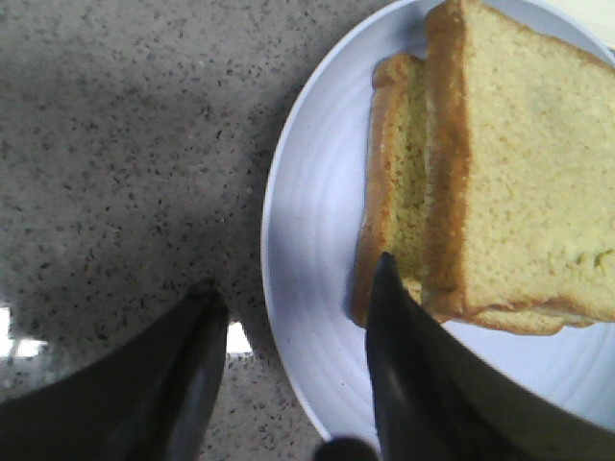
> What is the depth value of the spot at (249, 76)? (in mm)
203 millimetres from the camera.
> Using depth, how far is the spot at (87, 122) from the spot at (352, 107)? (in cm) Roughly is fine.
Looks like 11 centimetres.
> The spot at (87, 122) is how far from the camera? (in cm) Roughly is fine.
Depth: 18 centimetres.
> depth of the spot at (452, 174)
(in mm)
Close to 160 millimetres.
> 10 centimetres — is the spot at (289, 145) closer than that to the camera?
no
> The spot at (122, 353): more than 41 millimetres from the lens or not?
yes
